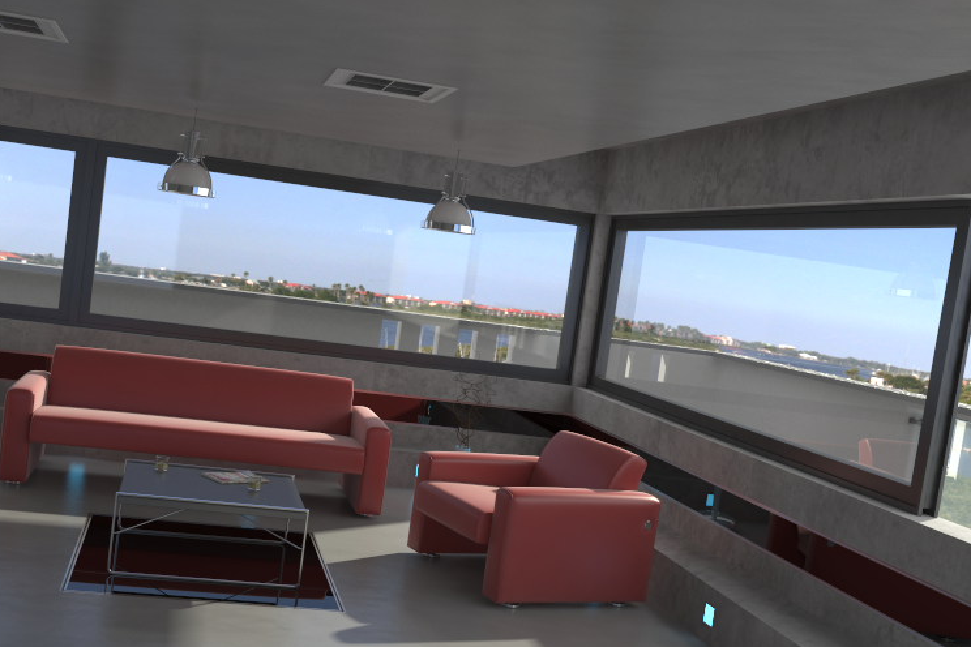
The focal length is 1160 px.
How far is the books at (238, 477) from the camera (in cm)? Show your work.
Opposite edges: (205, 477), (263, 476)
True size ≈ 34.6 cm
Apparent size = √((263 - 205)² + (477 - 476)²) = 58 px
Distance from the camera = focal length · true size / apparent size = 1160 · 34.6 / 58 = 692.0 cm
